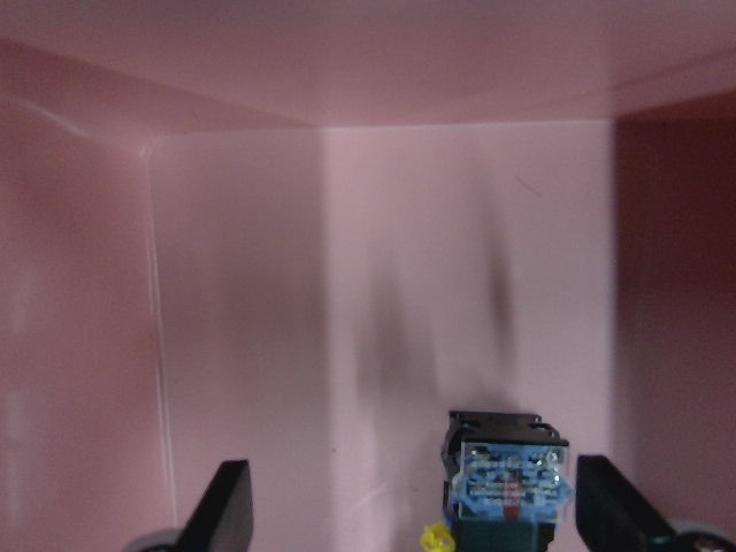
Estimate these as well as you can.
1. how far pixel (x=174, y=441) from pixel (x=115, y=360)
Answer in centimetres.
about 4.3 cm
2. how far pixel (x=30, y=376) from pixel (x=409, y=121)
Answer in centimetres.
about 12.7 cm
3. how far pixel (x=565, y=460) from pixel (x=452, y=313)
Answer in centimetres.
about 5.7 cm
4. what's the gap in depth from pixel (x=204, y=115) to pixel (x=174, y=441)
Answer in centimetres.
about 2.9 cm
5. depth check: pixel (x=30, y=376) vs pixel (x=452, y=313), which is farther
pixel (x=452, y=313)
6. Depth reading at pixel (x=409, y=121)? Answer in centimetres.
about 17.2 cm
